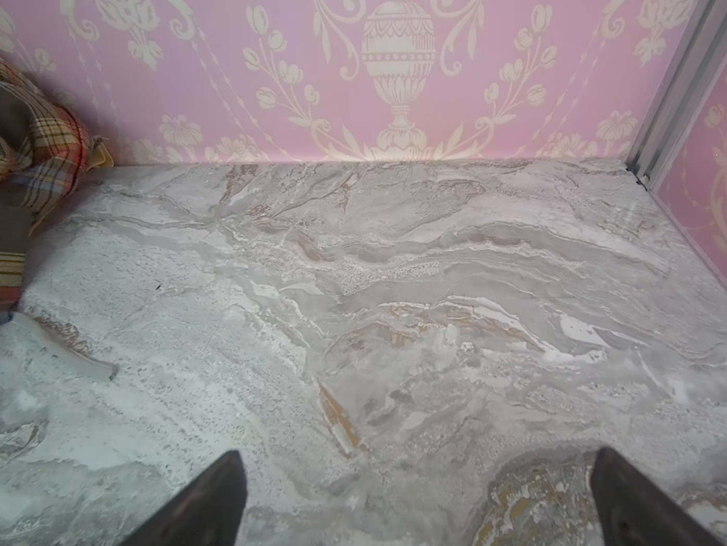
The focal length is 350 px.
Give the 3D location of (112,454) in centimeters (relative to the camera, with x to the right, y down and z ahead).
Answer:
(-14.8, 10.2, 23.8)

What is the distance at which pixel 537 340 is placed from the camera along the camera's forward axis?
0.249m

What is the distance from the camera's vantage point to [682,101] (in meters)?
0.350

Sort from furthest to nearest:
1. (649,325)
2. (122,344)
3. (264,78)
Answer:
(264,78)
(122,344)
(649,325)

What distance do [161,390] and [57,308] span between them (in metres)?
0.135

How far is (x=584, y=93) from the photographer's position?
1.260 feet

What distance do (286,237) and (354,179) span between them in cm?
11.3

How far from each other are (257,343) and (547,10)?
1.341 ft

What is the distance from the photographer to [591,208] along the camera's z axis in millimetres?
342

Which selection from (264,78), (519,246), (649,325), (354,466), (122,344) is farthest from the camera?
(264,78)

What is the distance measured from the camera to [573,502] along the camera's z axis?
0.181 m

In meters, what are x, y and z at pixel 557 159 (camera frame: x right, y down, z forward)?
(0.245, -0.134, 0.408)

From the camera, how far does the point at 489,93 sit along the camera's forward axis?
0.398 m

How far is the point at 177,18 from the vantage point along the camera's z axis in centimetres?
39.1

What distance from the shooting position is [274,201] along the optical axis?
40.2 centimetres

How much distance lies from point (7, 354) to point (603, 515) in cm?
38.5

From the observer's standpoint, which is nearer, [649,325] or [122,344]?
[649,325]

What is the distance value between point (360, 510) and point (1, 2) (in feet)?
1.823

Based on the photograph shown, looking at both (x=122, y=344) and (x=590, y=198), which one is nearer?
(x=122, y=344)

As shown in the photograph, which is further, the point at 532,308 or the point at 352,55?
the point at 352,55

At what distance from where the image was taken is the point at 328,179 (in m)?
0.421

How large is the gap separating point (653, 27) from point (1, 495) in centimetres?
63.5

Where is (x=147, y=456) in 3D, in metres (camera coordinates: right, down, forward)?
(-0.127, 0.103, 0.235)
